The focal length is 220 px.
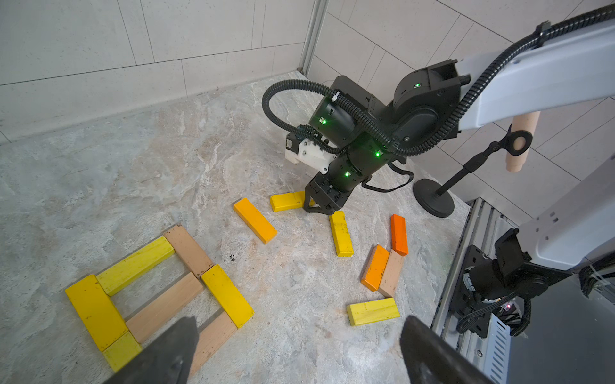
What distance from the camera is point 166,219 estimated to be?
35.5 centimetres

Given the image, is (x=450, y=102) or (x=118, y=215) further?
(x=118, y=215)

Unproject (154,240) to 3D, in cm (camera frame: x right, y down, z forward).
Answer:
(-21.5, 5.6, 32.2)

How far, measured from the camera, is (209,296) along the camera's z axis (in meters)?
0.310

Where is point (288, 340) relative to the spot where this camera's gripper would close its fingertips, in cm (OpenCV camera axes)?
(-1.4, 13.7, 21.4)

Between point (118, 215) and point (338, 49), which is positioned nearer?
point (118, 215)

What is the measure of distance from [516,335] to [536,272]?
0.518 ft

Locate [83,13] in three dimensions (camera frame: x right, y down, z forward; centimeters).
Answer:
(-34.5, -28.2, 34.5)

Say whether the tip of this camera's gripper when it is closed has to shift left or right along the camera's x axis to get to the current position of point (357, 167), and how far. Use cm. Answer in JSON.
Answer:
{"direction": "right", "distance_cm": 8.8}

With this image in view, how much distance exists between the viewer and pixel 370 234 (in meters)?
0.457

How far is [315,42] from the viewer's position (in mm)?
748

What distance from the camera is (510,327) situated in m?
0.422

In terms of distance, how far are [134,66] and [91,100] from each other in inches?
3.98

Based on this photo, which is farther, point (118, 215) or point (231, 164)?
point (231, 164)

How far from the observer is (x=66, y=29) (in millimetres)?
341

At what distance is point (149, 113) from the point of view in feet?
1.544

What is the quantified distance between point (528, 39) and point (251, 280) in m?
0.408

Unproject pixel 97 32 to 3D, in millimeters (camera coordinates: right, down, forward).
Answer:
(-345, -271, 369)

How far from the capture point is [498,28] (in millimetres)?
489

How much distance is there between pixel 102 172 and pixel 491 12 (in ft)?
2.806

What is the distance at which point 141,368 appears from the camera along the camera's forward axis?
0.065 meters

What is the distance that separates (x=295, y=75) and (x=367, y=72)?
0.804ft

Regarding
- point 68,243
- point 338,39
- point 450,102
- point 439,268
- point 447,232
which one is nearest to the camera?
point 450,102

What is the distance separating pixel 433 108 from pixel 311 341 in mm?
326

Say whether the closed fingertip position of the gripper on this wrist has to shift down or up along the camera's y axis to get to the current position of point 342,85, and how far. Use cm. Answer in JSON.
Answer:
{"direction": "up", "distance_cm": 18.5}

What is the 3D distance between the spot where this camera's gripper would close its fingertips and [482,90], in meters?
0.260

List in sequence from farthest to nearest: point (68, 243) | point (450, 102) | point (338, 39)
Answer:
1. point (338, 39)
2. point (68, 243)
3. point (450, 102)
